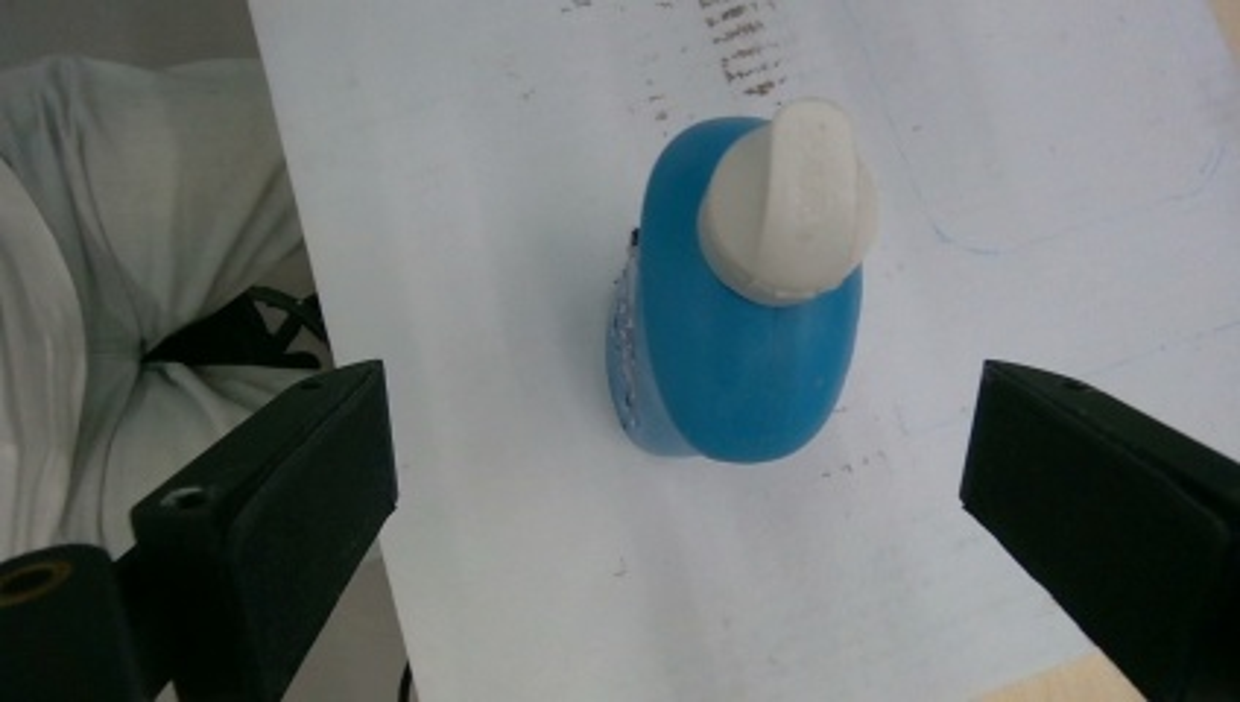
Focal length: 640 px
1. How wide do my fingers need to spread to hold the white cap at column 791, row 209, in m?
0.033
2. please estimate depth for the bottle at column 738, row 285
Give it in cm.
12.4
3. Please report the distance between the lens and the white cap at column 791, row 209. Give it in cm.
11.0
